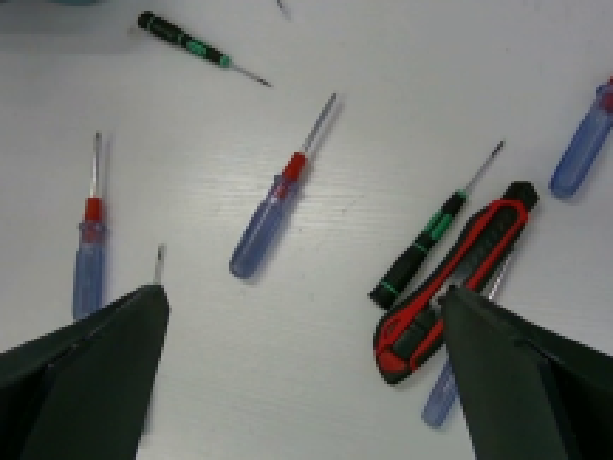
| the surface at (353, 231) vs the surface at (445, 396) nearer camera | the surface at (445, 396) |
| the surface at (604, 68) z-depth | 353 mm |
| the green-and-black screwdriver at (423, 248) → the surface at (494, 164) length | 79 mm |
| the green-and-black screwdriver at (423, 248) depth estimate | 343 mm |
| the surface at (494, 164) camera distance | 356 mm |
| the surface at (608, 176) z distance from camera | 335 mm |
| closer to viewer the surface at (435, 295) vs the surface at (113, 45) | the surface at (435, 295) |
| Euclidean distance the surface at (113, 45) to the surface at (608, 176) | 425 mm |
